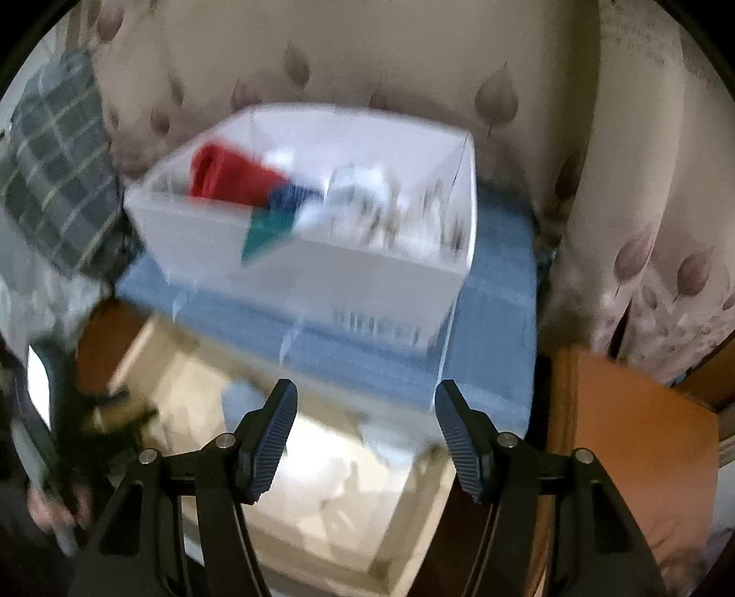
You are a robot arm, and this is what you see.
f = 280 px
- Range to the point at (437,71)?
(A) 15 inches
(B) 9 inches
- (B)
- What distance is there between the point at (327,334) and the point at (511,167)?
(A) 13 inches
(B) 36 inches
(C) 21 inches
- (A)
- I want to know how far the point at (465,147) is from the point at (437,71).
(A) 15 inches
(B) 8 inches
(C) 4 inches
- (C)
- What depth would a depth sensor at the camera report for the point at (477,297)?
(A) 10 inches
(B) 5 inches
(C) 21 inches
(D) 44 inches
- (A)
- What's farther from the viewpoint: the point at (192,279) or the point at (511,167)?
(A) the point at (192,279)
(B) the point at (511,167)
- (B)
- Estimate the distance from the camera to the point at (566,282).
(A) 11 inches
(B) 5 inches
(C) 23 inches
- (A)
